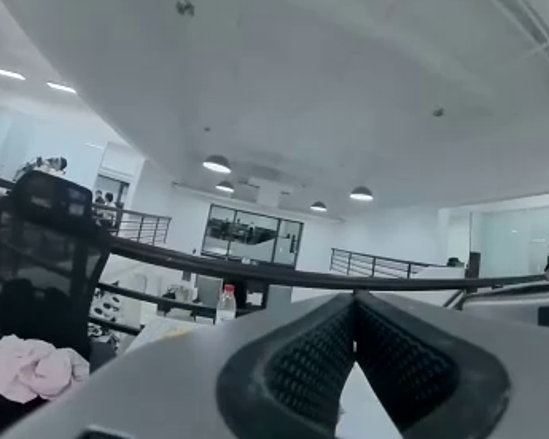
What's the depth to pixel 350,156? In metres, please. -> 5.273 metres.
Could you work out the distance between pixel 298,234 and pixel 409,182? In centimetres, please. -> 422.5 centimetres.
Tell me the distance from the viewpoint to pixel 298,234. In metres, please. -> 7.992 metres.
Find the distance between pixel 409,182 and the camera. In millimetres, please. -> 4565 millimetres.
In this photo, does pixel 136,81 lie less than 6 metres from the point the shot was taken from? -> Yes.
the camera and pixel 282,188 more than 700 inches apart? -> No.
